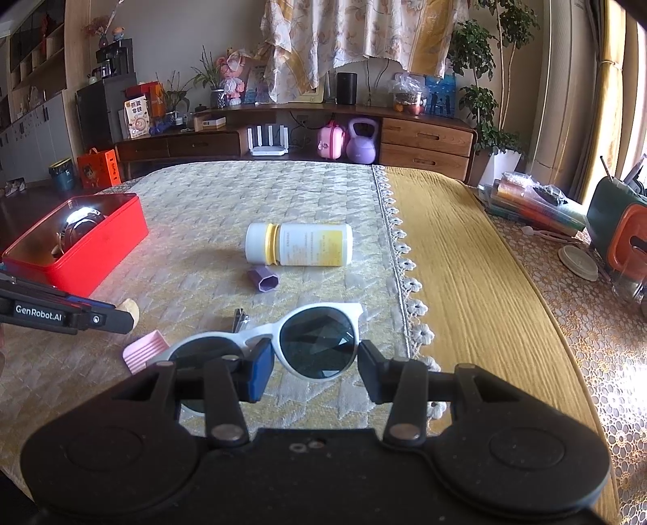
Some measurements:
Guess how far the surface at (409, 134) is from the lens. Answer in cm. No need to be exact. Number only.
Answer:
143
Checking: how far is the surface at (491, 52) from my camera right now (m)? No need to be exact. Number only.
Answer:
1.10
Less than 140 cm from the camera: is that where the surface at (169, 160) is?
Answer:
no
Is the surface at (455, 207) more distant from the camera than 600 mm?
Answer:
no
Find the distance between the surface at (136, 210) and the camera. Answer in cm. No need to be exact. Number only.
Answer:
35
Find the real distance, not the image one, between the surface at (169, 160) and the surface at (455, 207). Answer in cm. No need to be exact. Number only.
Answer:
201
